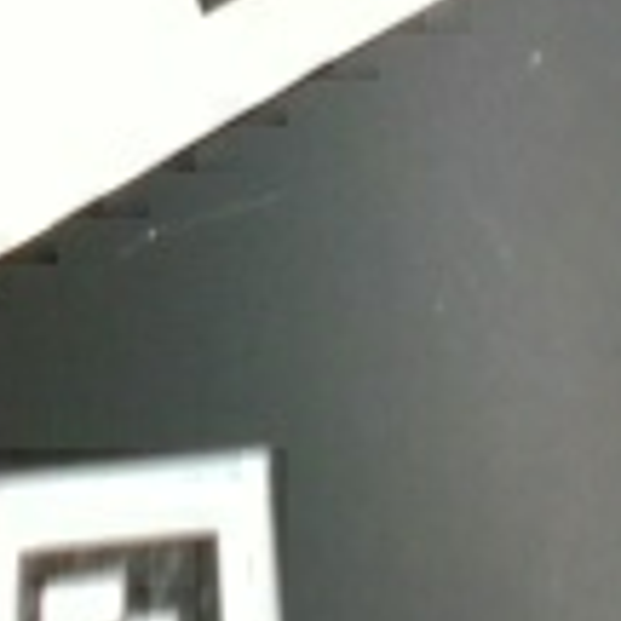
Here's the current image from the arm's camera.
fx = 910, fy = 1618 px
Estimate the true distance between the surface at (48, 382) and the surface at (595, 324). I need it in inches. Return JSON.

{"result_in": 3.2}

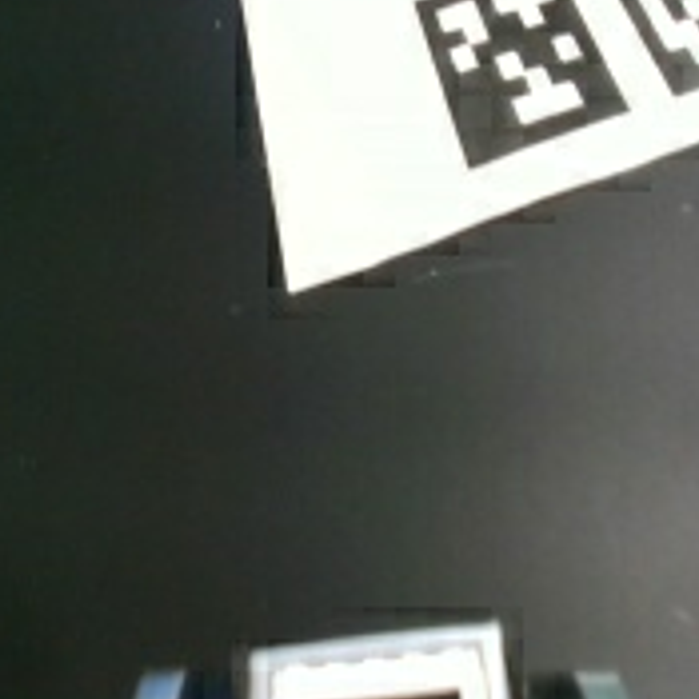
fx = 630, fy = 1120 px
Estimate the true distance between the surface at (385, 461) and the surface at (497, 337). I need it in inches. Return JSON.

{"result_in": 1.3}

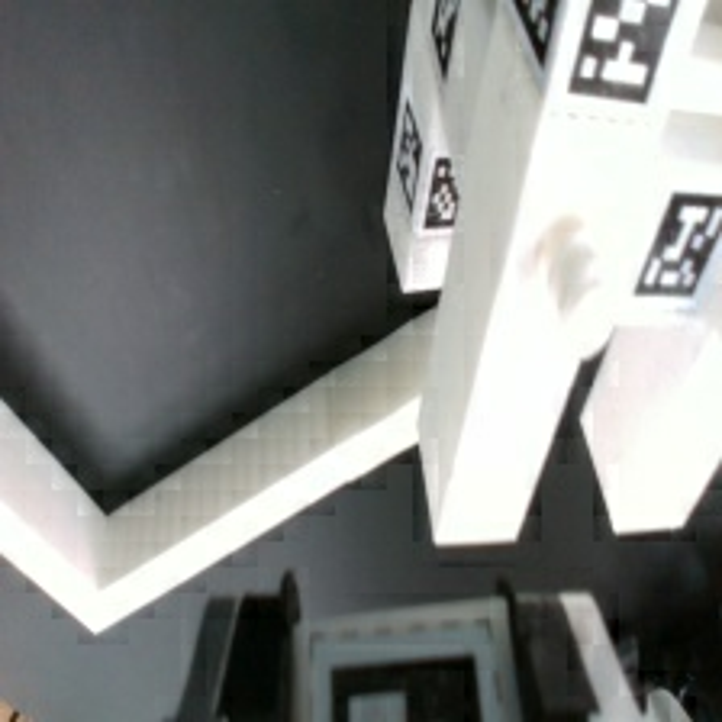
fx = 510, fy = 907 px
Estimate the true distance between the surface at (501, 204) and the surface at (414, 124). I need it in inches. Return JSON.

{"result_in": 3.3}

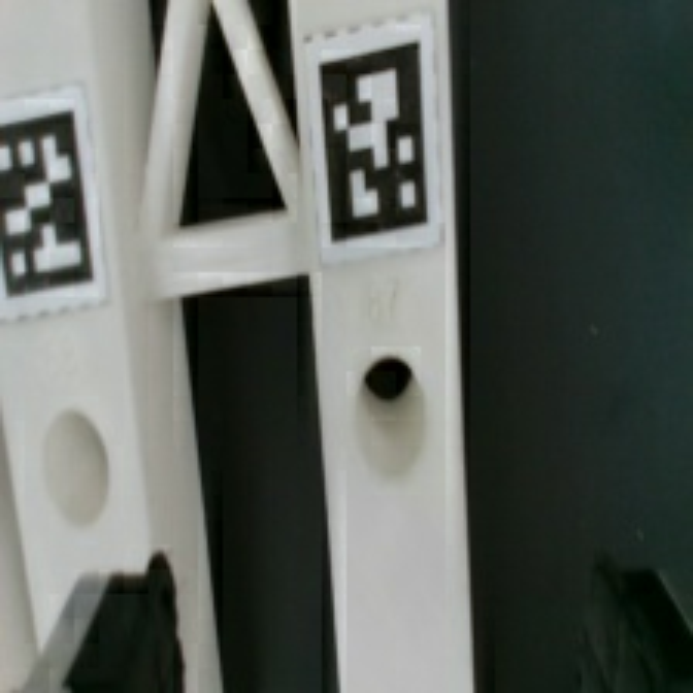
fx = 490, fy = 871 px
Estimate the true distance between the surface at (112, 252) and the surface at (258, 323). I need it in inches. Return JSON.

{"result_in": 1.6}

